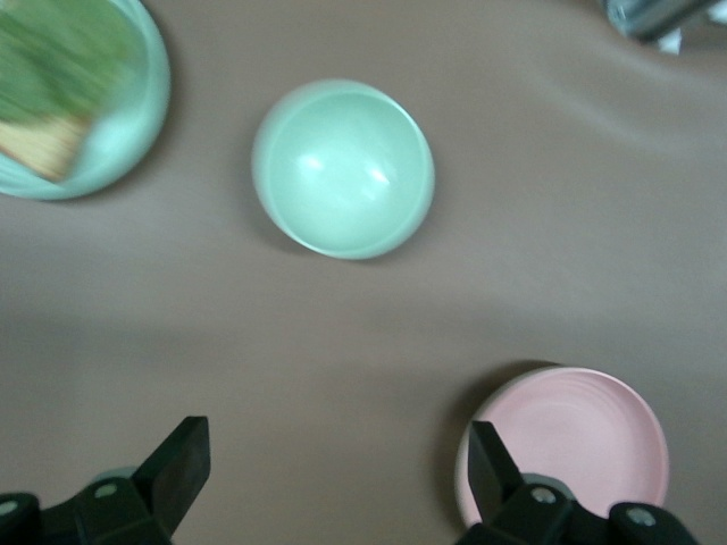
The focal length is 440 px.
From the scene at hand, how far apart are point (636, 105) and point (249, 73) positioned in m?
0.368

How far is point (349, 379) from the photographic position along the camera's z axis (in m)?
0.401

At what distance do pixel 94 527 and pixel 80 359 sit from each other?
1.126 feet

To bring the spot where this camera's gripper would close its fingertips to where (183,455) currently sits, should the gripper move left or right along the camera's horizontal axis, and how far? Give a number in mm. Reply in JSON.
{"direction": "left", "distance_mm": 44}

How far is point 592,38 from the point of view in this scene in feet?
1.371

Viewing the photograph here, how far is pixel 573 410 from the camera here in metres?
0.410

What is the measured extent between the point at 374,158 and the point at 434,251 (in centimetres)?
10.0

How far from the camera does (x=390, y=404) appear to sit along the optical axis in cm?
40.6

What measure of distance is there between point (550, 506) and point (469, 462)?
50mm

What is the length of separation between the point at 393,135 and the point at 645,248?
0.274 meters

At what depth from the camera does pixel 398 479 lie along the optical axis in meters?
0.409

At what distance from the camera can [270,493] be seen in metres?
0.396

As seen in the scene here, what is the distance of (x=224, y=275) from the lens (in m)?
0.386

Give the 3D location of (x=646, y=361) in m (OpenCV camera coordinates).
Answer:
(0.277, 0.084, 0.433)

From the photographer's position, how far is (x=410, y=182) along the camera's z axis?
37.0 cm

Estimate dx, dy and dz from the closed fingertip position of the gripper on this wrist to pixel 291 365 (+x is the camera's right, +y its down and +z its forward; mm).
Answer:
(-58, 16, 231)

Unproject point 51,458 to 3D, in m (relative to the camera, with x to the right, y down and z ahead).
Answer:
(-0.270, 0.155, 0.374)

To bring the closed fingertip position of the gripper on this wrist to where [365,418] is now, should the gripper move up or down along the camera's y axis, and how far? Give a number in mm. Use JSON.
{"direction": "down", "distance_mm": 67}

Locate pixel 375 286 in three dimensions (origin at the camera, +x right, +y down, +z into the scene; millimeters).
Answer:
(8, 8, 401)

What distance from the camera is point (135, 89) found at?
35.9cm

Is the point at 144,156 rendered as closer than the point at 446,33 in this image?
Yes

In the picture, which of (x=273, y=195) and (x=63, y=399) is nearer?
(x=273, y=195)

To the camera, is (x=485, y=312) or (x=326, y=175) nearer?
(x=326, y=175)

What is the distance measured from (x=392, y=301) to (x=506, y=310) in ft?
0.358

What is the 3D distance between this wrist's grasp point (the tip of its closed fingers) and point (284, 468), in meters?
0.266
